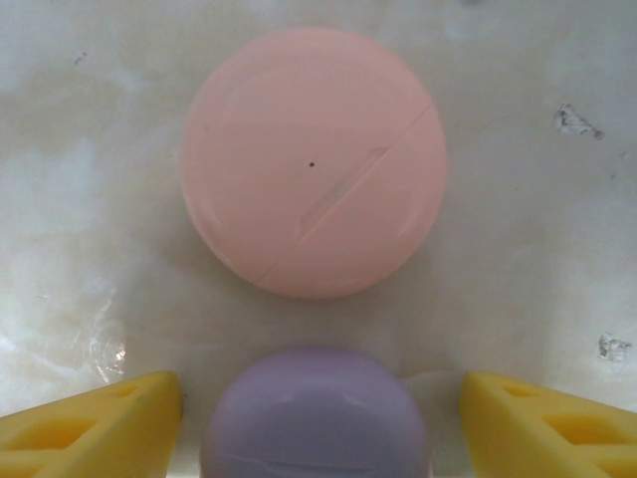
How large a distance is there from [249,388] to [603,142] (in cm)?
9.1

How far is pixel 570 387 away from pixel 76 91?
5.18 inches

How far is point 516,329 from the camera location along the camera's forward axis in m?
0.091

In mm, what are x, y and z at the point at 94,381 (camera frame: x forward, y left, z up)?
(92, 54, -33)

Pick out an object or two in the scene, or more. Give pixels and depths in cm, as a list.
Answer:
- closed purple charging case (314, 419): 7.3 cm

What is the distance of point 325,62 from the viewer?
6.6cm

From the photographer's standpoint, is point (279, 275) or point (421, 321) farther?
point (421, 321)

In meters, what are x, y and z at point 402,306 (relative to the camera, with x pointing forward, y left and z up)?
(0.090, -0.019, -0.014)

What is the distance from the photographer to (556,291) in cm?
9.0

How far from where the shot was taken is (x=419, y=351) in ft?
0.301

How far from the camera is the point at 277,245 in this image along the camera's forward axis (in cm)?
6.9

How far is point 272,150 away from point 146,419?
0.059 m

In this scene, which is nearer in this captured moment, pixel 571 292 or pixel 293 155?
pixel 293 155

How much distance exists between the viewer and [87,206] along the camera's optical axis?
0.086 m

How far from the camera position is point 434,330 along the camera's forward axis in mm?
91

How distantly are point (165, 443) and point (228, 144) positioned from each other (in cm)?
6.7

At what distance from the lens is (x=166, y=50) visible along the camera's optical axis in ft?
0.267

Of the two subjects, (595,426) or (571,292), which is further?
(571,292)
